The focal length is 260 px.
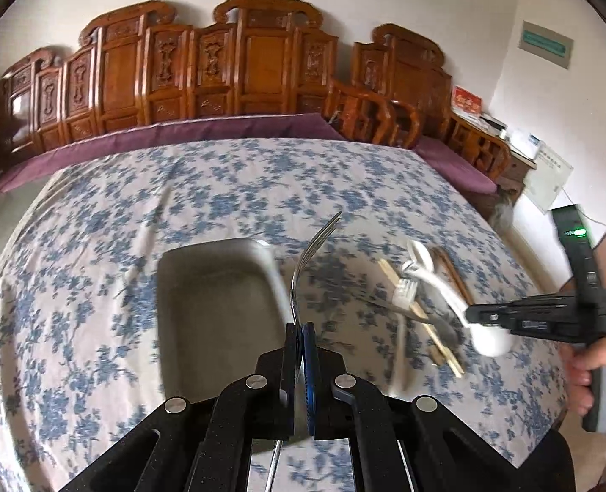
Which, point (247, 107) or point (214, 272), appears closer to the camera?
point (214, 272)

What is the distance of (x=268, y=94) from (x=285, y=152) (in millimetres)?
739

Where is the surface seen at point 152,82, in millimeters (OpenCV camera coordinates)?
(-688, -780, 888)

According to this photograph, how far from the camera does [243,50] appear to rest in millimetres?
941

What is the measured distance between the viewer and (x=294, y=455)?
0.174 metres

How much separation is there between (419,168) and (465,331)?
1.679 ft

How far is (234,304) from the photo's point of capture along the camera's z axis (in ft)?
0.905

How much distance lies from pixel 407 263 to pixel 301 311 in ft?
0.610

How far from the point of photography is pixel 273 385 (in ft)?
0.256

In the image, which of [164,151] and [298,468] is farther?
[164,151]

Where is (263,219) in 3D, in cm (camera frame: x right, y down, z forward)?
(-6.0, -4.1, 39.2)

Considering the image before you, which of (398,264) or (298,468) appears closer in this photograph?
(298,468)

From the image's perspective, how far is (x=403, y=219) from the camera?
1.492ft

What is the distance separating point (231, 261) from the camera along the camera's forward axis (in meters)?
0.288

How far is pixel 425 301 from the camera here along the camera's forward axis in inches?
12.79

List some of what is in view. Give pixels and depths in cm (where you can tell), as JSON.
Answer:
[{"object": "metal fork", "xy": [302, 258]}, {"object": "grey tray", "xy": [215, 299], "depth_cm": 27.6}, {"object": "floral tablecloth", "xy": [215, 189], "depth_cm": 43.7}]

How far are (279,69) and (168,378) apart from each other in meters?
1.290

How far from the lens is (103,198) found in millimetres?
384
